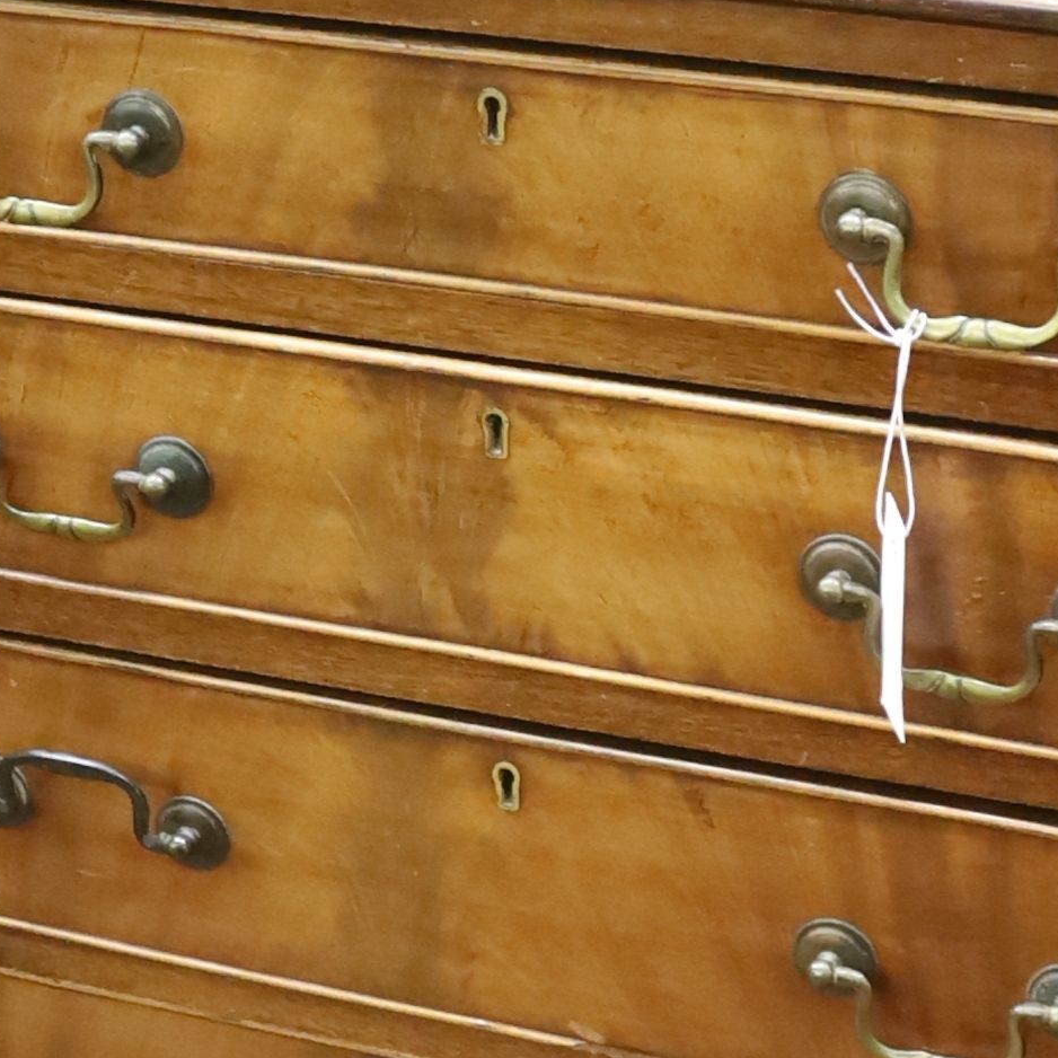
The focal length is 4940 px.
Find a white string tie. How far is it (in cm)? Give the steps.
Position in the image: (895, 491)
Endpoints: (853, 269), (906, 743)
Apparent size = sqrt((906 - 853)^2 + (743 - 269)^2) = 477 px
Actual size ≈ 15.9 cm
Distance = focal length * actual size / apparent size = 4940 * 15.9 / 477 = 164.7 cm
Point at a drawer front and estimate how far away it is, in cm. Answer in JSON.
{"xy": [581, 169], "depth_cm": 164.2}
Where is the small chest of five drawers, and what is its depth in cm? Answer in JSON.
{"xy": [557, 723], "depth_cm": 174.8}
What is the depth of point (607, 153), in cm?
163.6
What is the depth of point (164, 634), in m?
1.788
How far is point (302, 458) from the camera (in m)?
1.733
